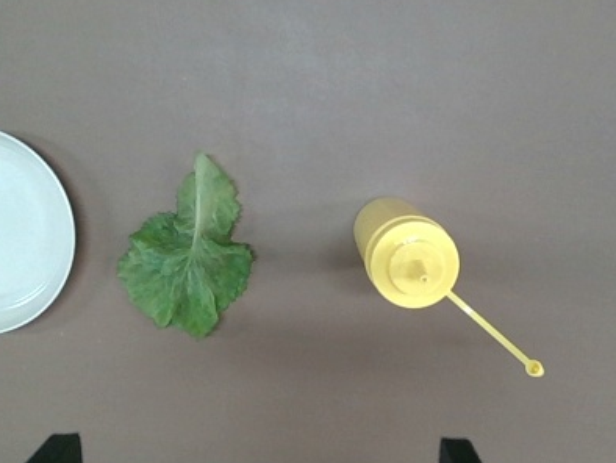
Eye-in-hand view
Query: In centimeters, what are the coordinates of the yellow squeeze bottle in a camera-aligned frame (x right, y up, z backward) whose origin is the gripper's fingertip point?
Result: 7.9, 4.5, -24.3
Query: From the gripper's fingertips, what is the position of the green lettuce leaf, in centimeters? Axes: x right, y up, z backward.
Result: -10.4, 2.5, -40.0
